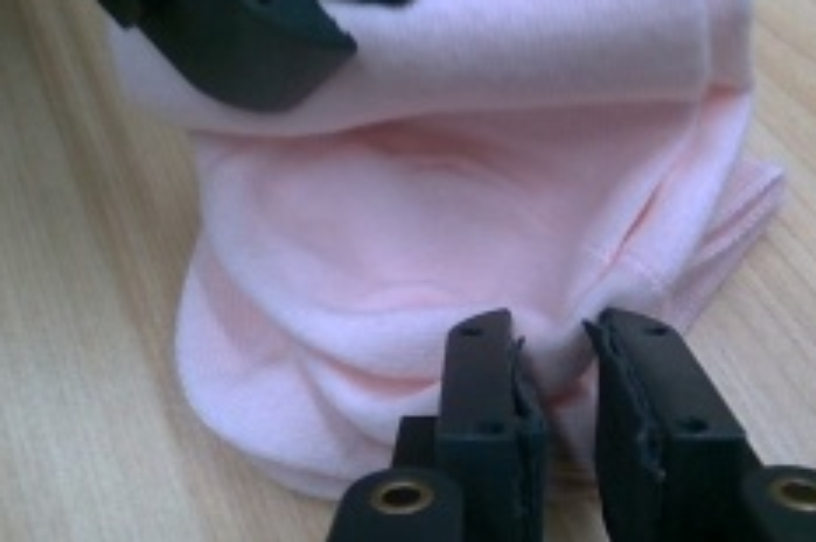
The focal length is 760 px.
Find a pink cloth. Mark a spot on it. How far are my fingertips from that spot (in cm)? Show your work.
Where the fingertips would meet: pixel (549, 365), depth ≈ 11.2 cm
Pink cloth: pixel (509, 169), depth ≈ 10.0 cm
Forward = object depth - fingertip depth = 10.0 - 11.2 = -1.2 cm
Right of the fingertips ≈ -0.6 cm
Down from the fingertips ≈ -2.6 cm
Total distance = √(forward² + right² + down²) = √((-1.2)² + (-0.6)² + (-2.6)²) = 2.9 cm
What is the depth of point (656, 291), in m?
0.096
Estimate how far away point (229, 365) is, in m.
0.109
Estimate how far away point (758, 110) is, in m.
0.156
